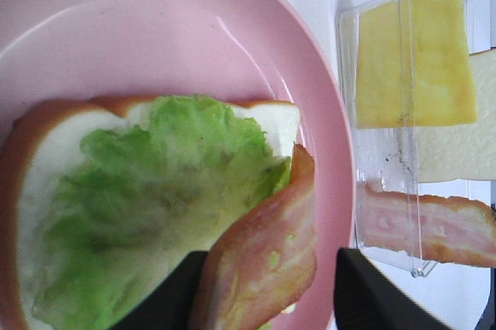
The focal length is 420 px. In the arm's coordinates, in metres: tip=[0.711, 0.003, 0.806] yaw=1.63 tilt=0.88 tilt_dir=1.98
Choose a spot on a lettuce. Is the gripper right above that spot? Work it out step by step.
Lettuce: at (160, 185)
Where the gripper would land: (169, 246)
Offset right in the picture ≈ -0.004 m
Offset up in the picture ≈ 0.023 m
Picture right, in the arm's axes = (cos(yaw), sin(yaw)) = (cos(1.63), sin(1.63)) = (-0.059, 0.998)
Picture up, in the arm's axes = (-sin(yaw), cos(yaw)) = (-0.998, -0.059)
Move = offset right × picture right + offset up × picture up = -0.004 × (-0.059, 0.998) + 0.023 × (-0.998, -0.059) = (-0.023, -0.005) m
Target = tip + move = (0.711, 0.003) + (-0.023, -0.005) = (0.688, -0.002) m
Distance to move = √((-0.023)² + (-0.005)²) = 0.024 m
Lined up (within 0.02 m)? 0.024 ≥ 0.02, so no
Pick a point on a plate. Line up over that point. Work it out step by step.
Plate: at (228, 42)
Where the gripper would land: (169, 246)
Offset right in the picture ≈ 0.047 m
Offset up in the picture ≈ 0.081 m
Picture right, in the arm's axes = (cos(yaw), sin(yaw)) = (cos(1.63), sin(1.63)) = (-0.059, 0.998)
Picture up, in the arm's axes = (-sin(yaw), cos(yaw)) = (-0.998, -0.059)
Move = offset right × picture right + offset up × picture up = 0.047 × (-0.059, 0.998) + 0.081 × (-0.998, -0.059) = (-0.084, 0.042) m
Target = tip + move = (0.711, 0.003) + (-0.084, 0.042) = (0.627, 0.045) m
Distance to move = √((-0.084)² + 0.042²) = 0.094 m
Lined up already (within 0.02 m)? 0.094 ≥ 0.02, so no
